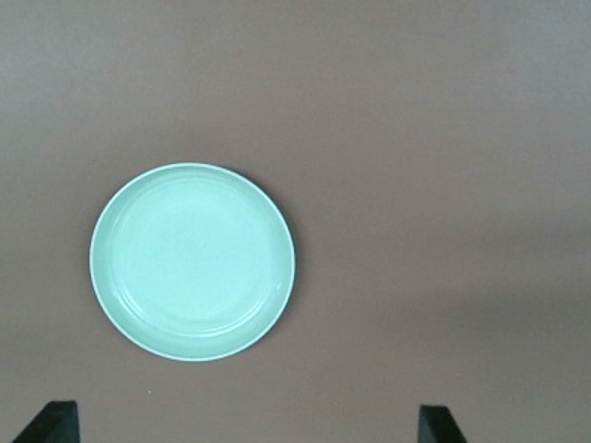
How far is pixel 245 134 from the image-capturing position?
22.19 inches

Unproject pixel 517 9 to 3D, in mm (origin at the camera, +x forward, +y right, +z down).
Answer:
(543, 211, -202)

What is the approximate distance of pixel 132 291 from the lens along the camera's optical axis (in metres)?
0.58

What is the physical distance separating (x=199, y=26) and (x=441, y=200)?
0.29m

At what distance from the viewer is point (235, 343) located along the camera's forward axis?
1.907 feet

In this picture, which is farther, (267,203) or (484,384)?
(484,384)

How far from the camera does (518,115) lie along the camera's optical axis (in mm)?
562

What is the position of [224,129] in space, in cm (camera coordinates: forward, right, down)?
(56.3, -6.9, -9.1)

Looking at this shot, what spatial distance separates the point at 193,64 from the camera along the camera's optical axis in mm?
551

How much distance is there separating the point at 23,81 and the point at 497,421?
1.962 ft

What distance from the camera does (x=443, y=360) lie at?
0.61m

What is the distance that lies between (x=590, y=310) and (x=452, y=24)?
0.33m

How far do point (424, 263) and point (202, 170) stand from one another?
241 mm

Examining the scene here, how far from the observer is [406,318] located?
0.60m

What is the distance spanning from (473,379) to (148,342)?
0.34m

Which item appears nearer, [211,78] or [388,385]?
[211,78]

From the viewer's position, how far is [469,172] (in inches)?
22.51

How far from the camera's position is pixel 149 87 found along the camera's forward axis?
0.56 metres

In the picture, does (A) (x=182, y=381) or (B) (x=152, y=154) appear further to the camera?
(A) (x=182, y=381)

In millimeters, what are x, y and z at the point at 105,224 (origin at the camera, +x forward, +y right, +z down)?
(558, -184, 3)

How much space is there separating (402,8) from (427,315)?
0.31m
